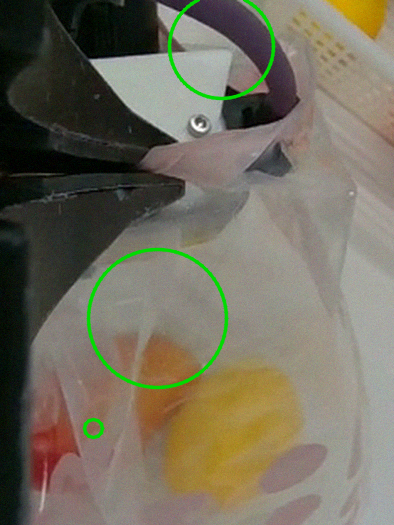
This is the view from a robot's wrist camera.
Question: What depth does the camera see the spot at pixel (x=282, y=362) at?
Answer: 0.354m

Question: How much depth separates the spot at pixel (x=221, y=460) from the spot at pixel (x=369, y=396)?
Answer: 0.098m

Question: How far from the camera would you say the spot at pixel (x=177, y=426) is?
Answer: 0.355m

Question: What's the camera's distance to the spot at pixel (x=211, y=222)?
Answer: 0.174m

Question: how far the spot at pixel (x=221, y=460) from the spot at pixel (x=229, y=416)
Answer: 0.022m

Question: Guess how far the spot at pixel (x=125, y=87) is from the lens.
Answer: 0.158m

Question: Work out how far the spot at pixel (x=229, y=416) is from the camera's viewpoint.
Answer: 0.352m

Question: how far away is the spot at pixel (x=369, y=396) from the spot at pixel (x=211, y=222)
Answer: 0.316m

